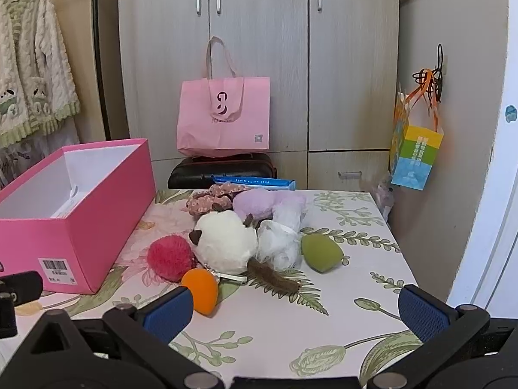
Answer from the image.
From this camera angle, which side of the pompom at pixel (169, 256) should you avoid searching to find the green sponge at pixel (322, 254): right or left? Answer: left
If someone meant to list the green sponge at pixel (322, 254) and the pompom from left to right but mistakenly went right to left, which would they name first, the green sponge at pixel (322, 254) or the pompom? Answer: the green sponge
If someone blew on the box at pixel (64, 221) from the side facing away from the middle of the photo, which way would it drift in the image, left or right? Answer: right
